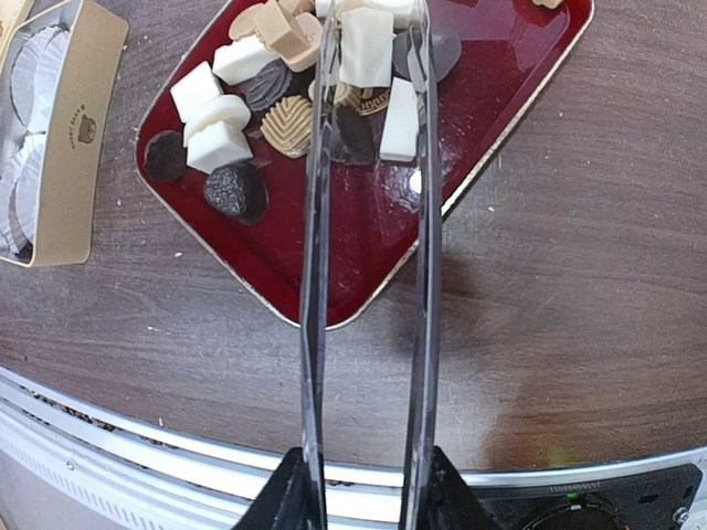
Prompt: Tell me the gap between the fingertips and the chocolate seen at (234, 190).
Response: 5.5 in

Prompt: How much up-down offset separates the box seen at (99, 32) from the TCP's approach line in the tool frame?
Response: up: 6.3 in

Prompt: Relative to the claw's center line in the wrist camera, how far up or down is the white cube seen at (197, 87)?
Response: up: 4.1 in

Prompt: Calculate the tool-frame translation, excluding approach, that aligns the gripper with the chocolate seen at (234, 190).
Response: left: 2.5 in, up: 1.9 in

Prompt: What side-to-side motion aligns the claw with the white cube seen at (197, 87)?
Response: left: 3.6 in

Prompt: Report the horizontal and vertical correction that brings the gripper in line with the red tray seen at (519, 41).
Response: right: 3.2 in, up: 5.0 in

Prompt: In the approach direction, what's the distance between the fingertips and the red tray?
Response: 5.1 in

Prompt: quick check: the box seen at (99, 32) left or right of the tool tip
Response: left

